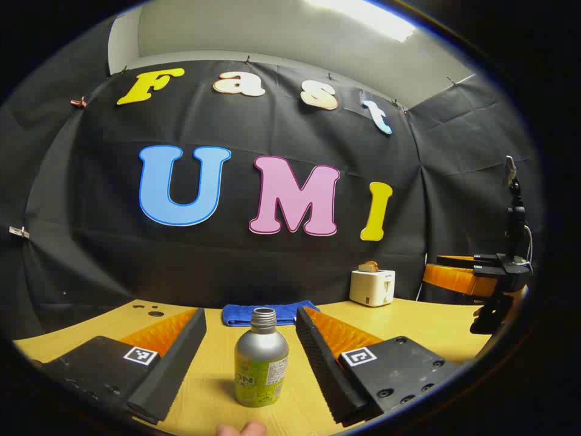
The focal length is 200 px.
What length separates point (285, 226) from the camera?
2.099 ft

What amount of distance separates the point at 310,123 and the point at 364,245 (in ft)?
1.952

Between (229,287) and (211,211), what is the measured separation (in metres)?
0.286

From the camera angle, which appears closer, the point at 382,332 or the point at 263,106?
the point at 382,332

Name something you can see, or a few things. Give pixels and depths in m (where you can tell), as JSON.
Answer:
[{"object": "silver water bottle", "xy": [261, 364]}, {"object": "wooden table", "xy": [410, 321]}, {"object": "toaster", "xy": [372, 286], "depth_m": 0.673}]

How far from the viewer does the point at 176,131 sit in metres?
0.543

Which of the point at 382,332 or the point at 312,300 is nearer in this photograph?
the point at 382,332

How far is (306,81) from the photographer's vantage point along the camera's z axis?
0.737 metres

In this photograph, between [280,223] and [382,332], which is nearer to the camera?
[382,332]

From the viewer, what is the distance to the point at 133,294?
1.537 feet

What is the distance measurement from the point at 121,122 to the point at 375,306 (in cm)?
133.7

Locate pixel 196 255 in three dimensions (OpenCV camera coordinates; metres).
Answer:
(-0.292, 0.137, 0.545)

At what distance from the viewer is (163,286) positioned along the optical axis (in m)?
0.506

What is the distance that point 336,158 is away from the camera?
0.713 metres

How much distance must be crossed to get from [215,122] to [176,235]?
47.4 centimetres

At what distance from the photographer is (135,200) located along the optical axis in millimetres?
492

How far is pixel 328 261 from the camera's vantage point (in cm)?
69.0

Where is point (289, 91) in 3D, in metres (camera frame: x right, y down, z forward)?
(0.029, -0.628, 0.681)
